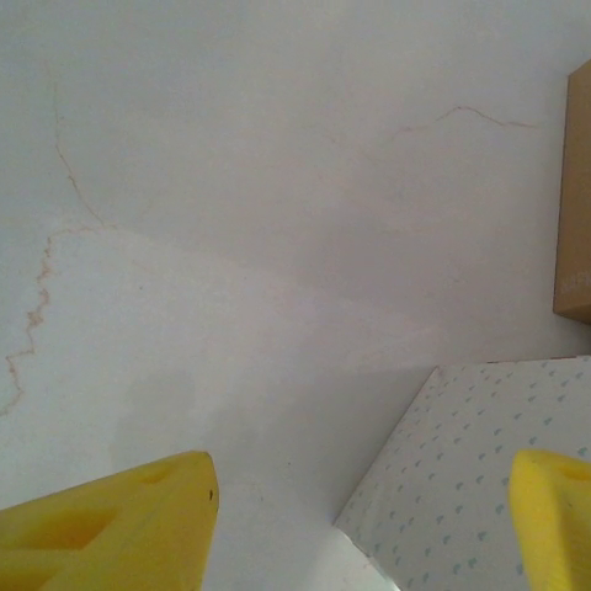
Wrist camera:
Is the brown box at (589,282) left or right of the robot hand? Right.
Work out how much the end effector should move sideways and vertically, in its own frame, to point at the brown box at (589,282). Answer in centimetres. 15cm to the right, 6cm down.
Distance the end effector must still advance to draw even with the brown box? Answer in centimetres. 22cm.
